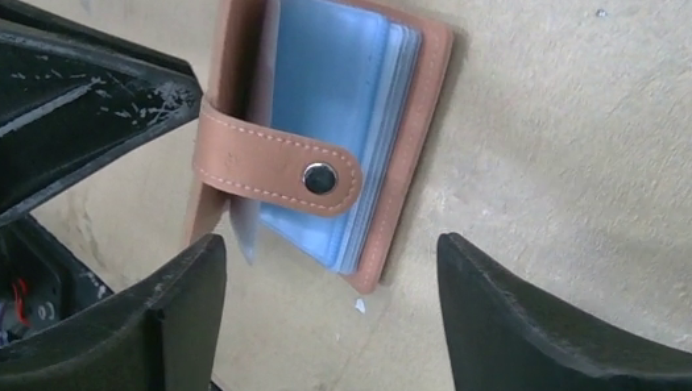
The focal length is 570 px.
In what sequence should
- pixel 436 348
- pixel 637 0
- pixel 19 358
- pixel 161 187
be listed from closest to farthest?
pixel 19 358
pixel 637 0
pixel 436 348
pixel 161 187

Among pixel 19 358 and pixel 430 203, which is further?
pixel 430 203

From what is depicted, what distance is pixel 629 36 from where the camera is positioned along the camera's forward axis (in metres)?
0.15

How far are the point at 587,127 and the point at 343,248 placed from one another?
0.306 feet

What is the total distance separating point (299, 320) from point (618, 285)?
141 mm

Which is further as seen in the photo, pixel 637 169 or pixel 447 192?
pixel 447 192

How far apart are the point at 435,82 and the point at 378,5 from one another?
37mm

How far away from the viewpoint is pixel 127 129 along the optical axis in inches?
7.24

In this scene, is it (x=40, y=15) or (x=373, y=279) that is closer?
(x=40, y=15)

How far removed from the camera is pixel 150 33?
0.30 m

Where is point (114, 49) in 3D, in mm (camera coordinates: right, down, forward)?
(-77, -49, 188)

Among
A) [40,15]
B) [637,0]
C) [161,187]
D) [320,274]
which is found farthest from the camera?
[161,187]

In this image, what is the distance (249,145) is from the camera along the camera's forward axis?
0.16 metres

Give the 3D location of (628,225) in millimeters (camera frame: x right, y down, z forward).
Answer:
(80, 9, 164)

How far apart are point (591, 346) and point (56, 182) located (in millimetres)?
160

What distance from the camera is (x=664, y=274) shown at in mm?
159

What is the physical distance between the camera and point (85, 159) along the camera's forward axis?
180mm

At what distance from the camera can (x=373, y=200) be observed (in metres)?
0.21

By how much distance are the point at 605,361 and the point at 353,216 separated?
0.14m

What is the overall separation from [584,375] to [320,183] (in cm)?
11.2

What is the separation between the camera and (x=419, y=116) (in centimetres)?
19.4

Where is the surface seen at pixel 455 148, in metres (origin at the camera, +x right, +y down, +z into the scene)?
(0.037, -0.016, 0.195)

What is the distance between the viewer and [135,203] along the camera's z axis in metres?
0.34
